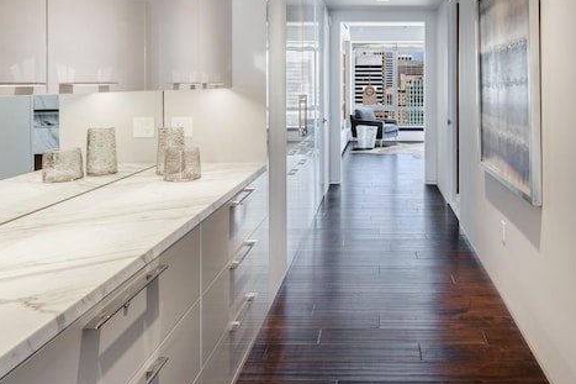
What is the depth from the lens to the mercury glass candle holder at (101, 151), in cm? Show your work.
Opposite edges: (101, 127), (102, 175)
Physical size across the view ≈ 21.0 cm
Size in pixels = √((102 - 101)² + (175 - 127)²) = 48 px
Focal length ≈ 560 px
Depth = focal length × physical size / size in pixels = 560 × 21.0 / 48 = 245.0 cm
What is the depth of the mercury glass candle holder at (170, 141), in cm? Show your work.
Opposite edges: (164, 127), (163, 175)
Physical size across the view ≈ 23.0 cm
Size in pixels = √((164 - 163)² + (175 - 127)²) = 48 px
Depth = focal length × physical size / size in pixels = 560 × 23.0 / 48 = 268.3 cm
